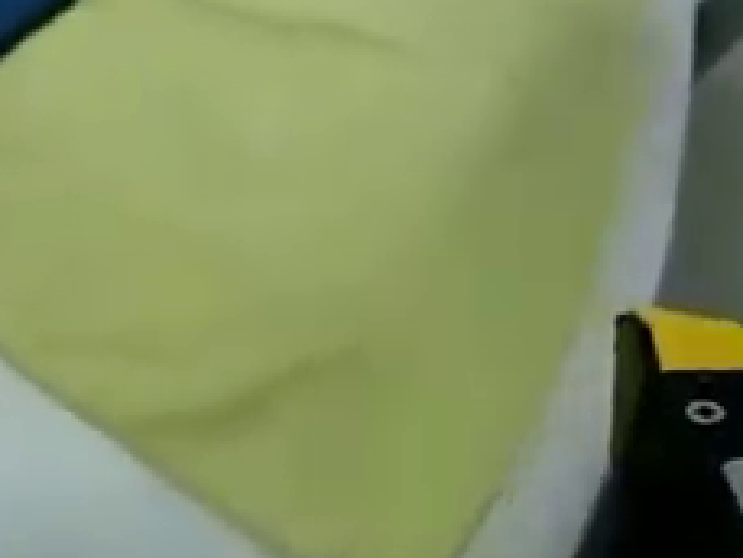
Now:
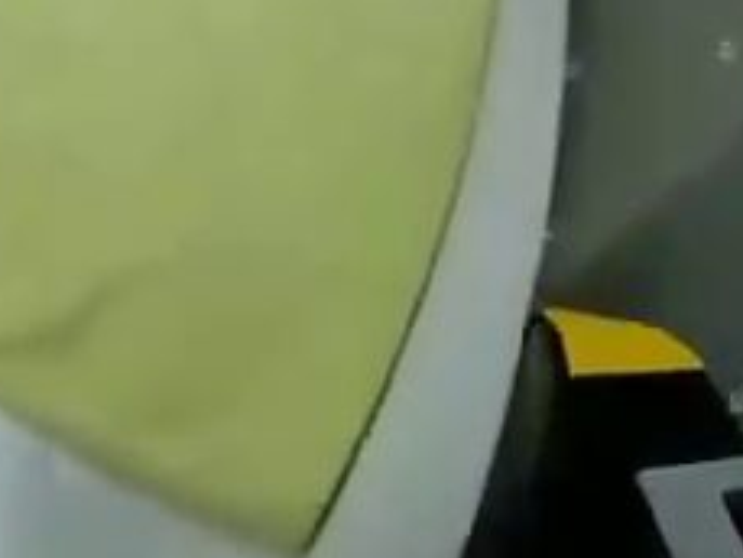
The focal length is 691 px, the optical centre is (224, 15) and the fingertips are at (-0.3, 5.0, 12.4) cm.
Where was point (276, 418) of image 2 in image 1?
[403, 509]
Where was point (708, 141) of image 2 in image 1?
out of view
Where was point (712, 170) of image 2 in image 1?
out of view
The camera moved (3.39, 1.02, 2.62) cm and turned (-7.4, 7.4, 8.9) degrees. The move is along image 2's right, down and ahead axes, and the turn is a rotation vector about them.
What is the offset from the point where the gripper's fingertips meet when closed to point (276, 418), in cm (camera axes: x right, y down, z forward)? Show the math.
Same point in image 1: (403, 509)
Lens distortion: too large to triangulate
Depth by eye ≈ 14.3 cm
Right of the camera ≈ 1.2 cm
Down from the camera ≈ 9.5 cm
Offset = (right, down, depth) − fingertips = (1.2, 9.5, 14.3) − (-0.3, 5.0, 12.4) = (1.5, 4.5, 1.9) cm
Between the fingers? no
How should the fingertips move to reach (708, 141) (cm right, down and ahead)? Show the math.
Same point in image 1: out of view, so can't triangulate
Depth by eye ≈ 16.3 cm
Right of the camera ≈ 14.1 cm
Down from the camera ≈ 3.7 cm
Offset = (right, down, depth) − fingertips = (14.1, 3.7, 16.3) − (-0.3, 5.0, 12.4) = (14.4, -1.3, 3.9) cm
Between the fingers? no
